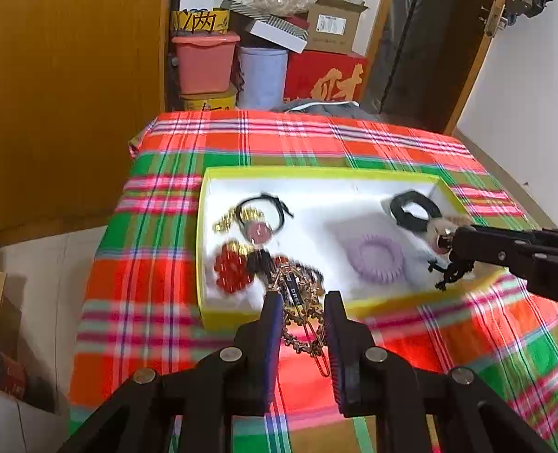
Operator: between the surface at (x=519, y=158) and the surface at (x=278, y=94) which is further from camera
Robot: The surface at (x=519, y=158)
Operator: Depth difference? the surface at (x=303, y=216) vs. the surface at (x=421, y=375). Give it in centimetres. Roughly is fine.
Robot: Approximately 21 cm
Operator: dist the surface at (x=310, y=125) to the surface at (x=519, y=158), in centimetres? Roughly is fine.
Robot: Approximately 177 cm
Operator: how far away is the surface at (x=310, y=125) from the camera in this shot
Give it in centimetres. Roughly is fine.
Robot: Approximately 42 cm
